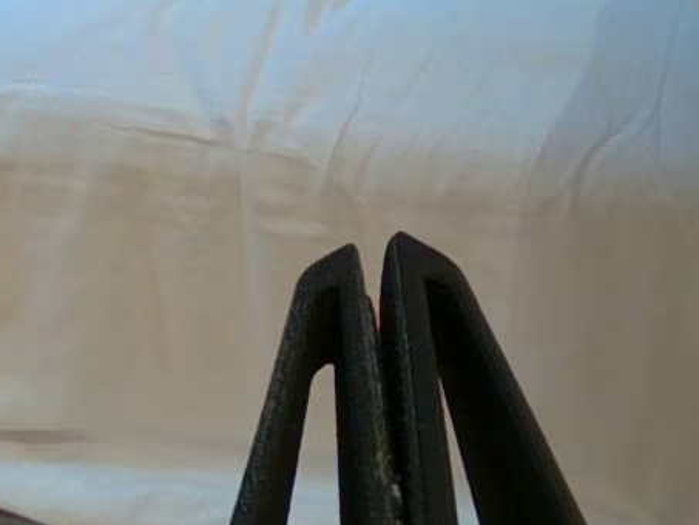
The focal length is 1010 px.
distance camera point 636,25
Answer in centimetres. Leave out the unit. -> 48.2
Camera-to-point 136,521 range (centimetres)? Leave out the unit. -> 56.3
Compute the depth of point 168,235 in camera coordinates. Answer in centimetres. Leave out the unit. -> 50.1
